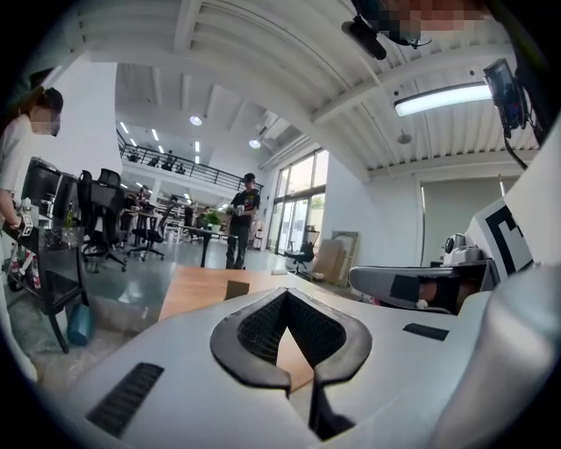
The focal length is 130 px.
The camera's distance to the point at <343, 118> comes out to one hundred fifty-two centimetres.
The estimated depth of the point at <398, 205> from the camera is two hundred thirteen centimetres.
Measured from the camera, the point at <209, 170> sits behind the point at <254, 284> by four hundred ninety-one centimetres.
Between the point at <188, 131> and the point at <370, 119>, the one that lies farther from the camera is the point at <188, 131>.
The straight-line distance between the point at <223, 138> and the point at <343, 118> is six hundred thirty-seven centimetres.
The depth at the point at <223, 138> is five hundred seventy-one centimetres.
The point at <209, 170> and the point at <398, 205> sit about seven hundred twenty-seven centimetres from each other.
